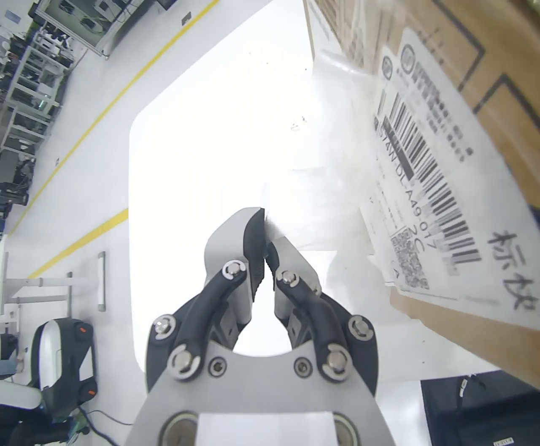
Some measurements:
true distance point (367, 304) to point (180, 102)	1.6 feet
point (367, 304) camera range	0.7 feet
point (125, 62) camera range	7.1 feet
camera range to point (58, 300)	5.8 feet
point (107, 397) distance from viewpoint	4.3 feet
point (78, 124) range from camera	8.2 feet
